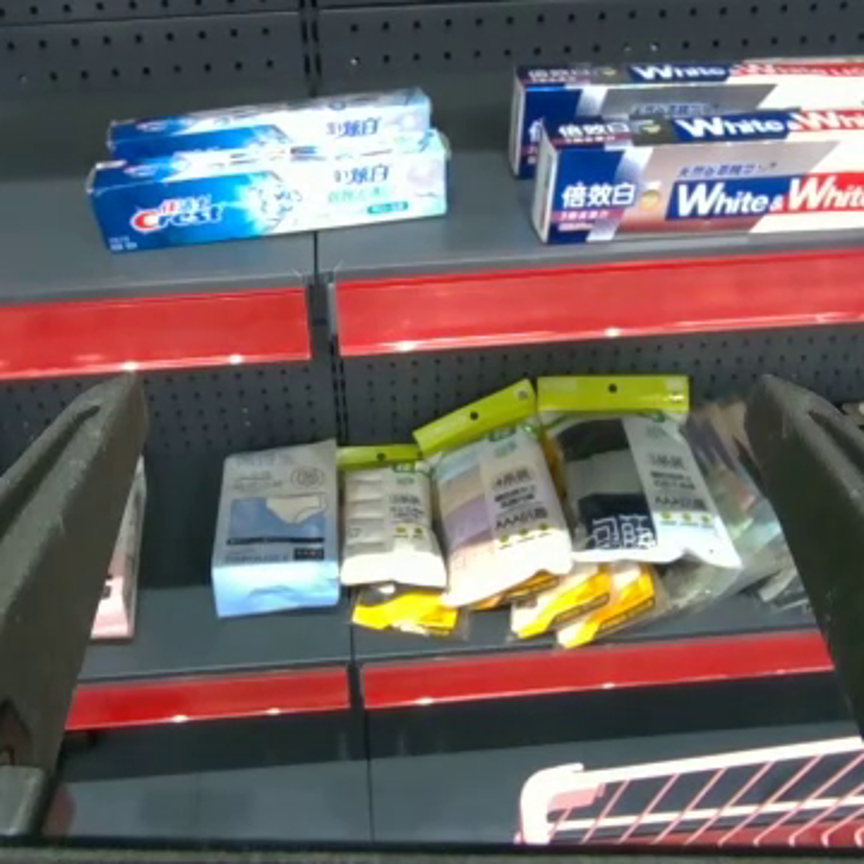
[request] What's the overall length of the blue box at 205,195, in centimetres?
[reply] Around 19.4 centimetres
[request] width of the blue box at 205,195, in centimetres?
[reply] Around 4.7 centimetres
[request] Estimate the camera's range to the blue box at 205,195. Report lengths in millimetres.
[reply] Around 436 millimetres
